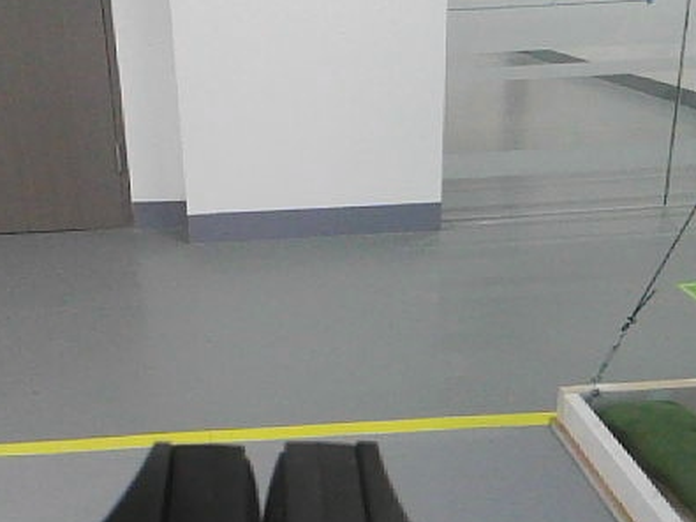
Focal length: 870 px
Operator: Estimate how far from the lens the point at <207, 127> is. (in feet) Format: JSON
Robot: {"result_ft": 10.3}
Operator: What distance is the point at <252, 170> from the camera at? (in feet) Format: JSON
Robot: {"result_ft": 10.5}
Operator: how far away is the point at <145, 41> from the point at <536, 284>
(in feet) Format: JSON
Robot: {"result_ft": 5.5}
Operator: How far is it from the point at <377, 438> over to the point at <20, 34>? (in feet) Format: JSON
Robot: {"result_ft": 7.2}
